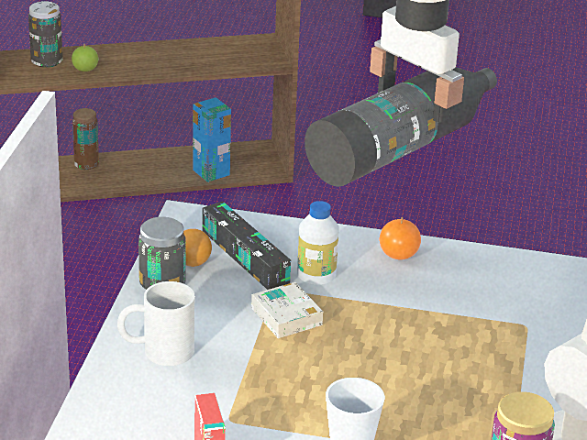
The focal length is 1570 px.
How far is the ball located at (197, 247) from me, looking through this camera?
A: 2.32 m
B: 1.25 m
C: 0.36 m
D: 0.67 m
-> A
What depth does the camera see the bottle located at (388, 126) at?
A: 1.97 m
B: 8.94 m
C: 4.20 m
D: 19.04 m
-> A
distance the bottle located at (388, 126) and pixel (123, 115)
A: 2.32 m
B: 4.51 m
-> A
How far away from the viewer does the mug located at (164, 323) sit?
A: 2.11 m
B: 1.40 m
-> A
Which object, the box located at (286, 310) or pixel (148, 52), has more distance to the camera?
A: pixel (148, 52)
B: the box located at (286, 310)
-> A
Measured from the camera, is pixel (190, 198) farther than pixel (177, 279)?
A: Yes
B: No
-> A
